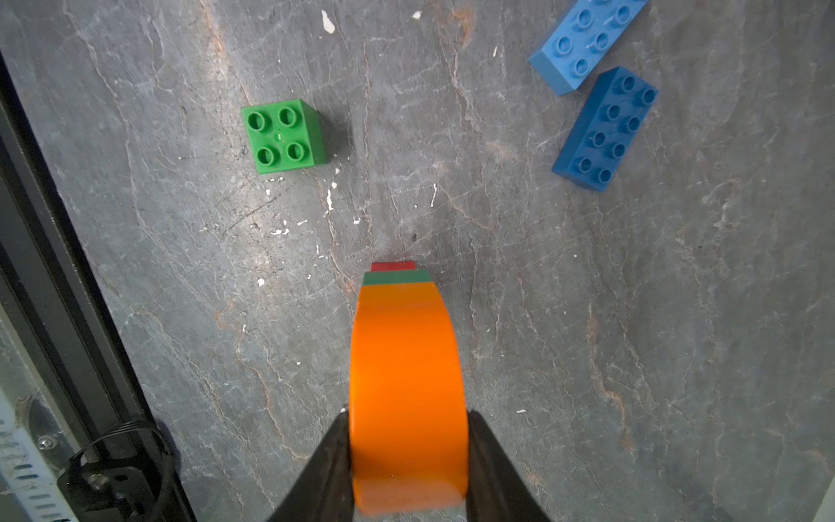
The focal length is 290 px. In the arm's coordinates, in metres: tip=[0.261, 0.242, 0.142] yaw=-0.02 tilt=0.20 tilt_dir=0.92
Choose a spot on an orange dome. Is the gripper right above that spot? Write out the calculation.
Orange dome: at (407, 362)
Where the gripper would land: (411, 427)
Gap right in the picture ~ -0.002 m
Gap up in the picture ~ 0.026 m
Picture right, in the arm's axes = (cos(yaw), sin(yaw)) = (cos(-0.02), sin(-0.02)) = (1.000, -0.020)
Picture up, in the arm's axes = (-sin(yaw), cos(yaw)) = (0.020, 1.000)
Move = gap right * picture right + gap up * picture up = -0.002 * (1.000, -0.020) + 0.026 * (0.020, 1.000) = (-0.001, 0.026) m
Target = tip + move = (0.261, 0.242) + (-0.001, 0.026) = (0.260, 0.268) m
Length of the move = sqrt((-0.001)**2 + 0.026**2) = 0.026 m
Lined up (within 0.02 m)? 0.026 >= 0.02, so no
